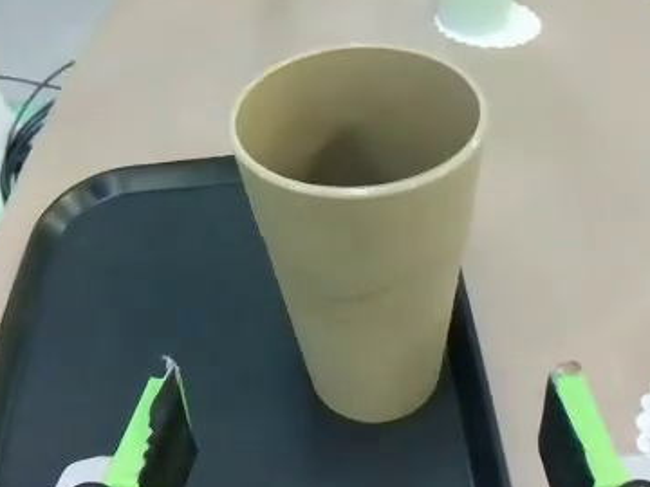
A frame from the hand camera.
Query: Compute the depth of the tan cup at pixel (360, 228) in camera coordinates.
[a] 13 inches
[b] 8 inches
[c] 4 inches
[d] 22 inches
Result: b
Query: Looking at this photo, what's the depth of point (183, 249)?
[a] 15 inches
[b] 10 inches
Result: a
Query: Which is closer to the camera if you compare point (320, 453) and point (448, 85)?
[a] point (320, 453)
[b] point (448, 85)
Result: b
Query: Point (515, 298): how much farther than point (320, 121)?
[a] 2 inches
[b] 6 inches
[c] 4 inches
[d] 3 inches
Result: c
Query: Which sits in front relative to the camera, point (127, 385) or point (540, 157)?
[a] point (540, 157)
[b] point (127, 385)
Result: b
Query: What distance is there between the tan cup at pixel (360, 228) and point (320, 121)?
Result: 3 inches.
